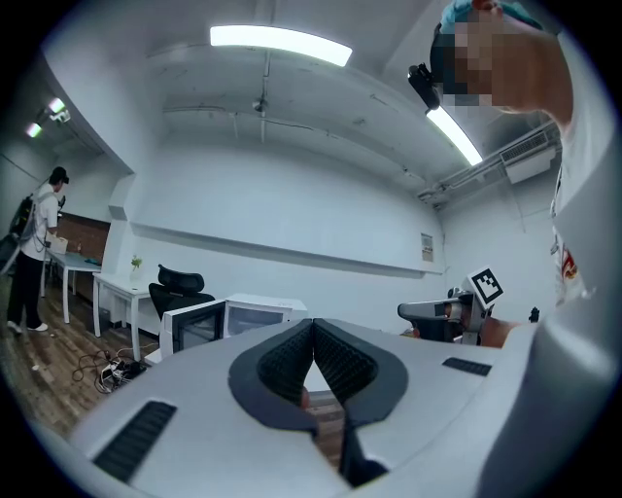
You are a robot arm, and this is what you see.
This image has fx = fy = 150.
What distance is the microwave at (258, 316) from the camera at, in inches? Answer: 36 in
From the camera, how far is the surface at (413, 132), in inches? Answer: 61 in
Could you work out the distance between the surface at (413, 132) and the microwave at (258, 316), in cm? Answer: 293 cm
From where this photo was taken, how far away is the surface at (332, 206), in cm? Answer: 200 cm
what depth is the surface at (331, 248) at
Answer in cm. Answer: 188 cm
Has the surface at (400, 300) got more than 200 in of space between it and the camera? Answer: No
